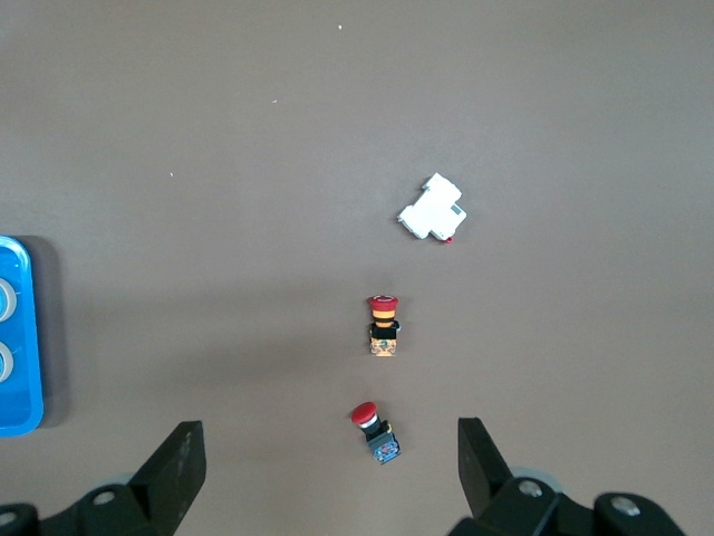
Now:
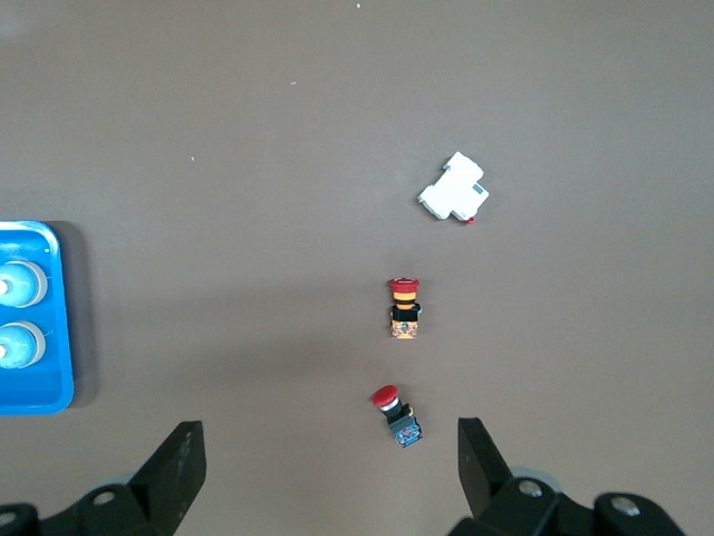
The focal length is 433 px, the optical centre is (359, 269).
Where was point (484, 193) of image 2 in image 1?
[462, 214]
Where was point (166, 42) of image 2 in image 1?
[146, 57]
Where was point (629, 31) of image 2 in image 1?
[599, 61]
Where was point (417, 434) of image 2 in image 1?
[396, 451]
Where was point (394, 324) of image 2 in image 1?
[373, 342]
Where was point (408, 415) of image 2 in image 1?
[387, 432]
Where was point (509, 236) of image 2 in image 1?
[486, 255]
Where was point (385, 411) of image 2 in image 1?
[364, 428]
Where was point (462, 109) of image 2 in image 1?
[441, 131]
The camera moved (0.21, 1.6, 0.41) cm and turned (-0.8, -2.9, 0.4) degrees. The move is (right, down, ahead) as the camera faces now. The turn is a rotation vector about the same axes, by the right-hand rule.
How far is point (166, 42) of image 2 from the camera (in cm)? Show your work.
In image 1: (146, 57)
Lens distortion: small
Without the rotation = (146, 57) rotated by (0.8, 2.9, -0.4) degrees = (170, 56)
Shift in y = 56 - 42 = 14 px
Pixels from centre = 56 - 269 = -213 px
Depth = (focal length * move down - pixels from centre * move ahead) / shift = (433 * 1.6 - (-213) * 0.41) / 14 = (692.8 - (-87.33)) / 14 = 780.13 / 14 = 55.7 cm
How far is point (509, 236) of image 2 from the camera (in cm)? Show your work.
In image 1: (486, 255)
Lens distortion: small
Without the rotation = (486, 255) rotated by (0.8, 2.9, -0.4) degrees = (510, 248)
Shift in y = 248 - 236 = 12 px
Pixels from centre = 248 - 269 = -21 px
Depth = (focal length * move down - pixels from centre * move ahead) / shift = (433 * 1.6 - (-21) * 0.41) / 12 = (692.8 - (-8.61)) / 12 = 701.41 / 12 = 58.5 cm
